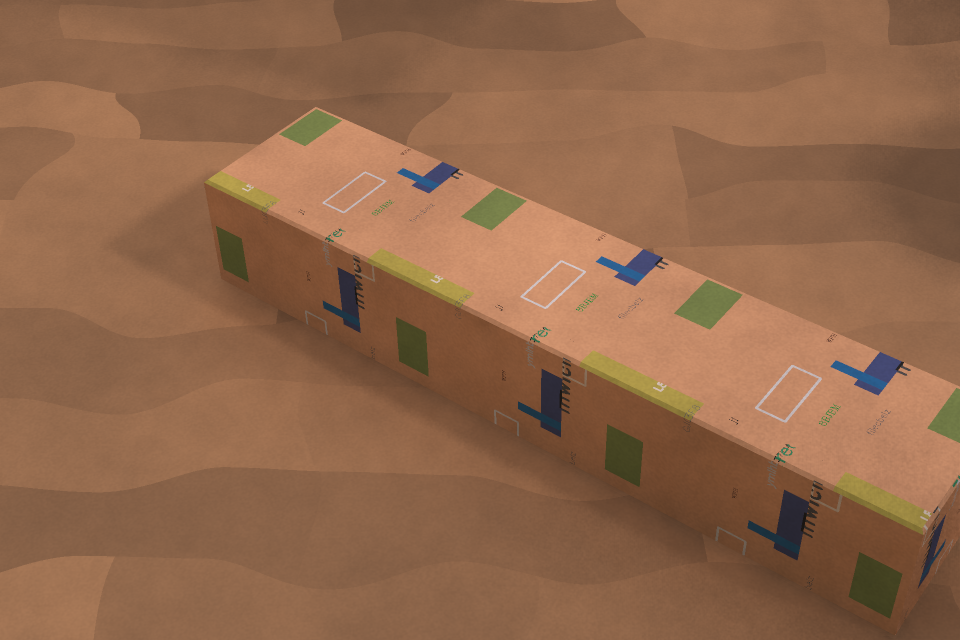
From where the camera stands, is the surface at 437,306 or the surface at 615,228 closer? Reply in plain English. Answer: Of the two, the surface at 437,306 and the surface at 615,228, the one nearest the camera is the surface at 437,306.
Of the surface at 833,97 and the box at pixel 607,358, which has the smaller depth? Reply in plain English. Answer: Measured from the camera, the closer of the surface at 833,97 and the box at pixel 607,358 is the box at pixel 607,358.
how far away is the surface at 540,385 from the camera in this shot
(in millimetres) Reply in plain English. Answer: The photo places the surface at 540,385 at a depth of 339 mm.
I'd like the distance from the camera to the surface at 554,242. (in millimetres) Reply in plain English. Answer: The z-distance from the camera to the surface at 554,242 is 358 mm.
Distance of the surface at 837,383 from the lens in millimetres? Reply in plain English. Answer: From the lens, the surface at 837,383 is about 319 mm away.
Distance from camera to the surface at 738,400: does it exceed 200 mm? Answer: Yes.
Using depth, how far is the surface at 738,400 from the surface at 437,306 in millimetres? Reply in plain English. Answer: In the real scene, the surface at 738,400 and the surface at 437,306 are separated by 76 mm, point to point.
